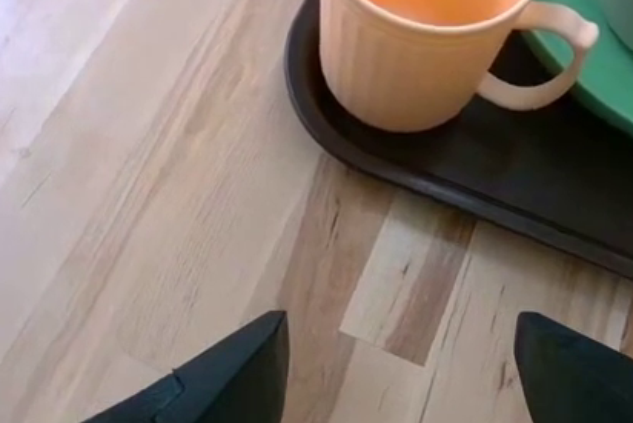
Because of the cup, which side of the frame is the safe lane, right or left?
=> Left
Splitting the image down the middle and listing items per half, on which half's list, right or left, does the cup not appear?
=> Left
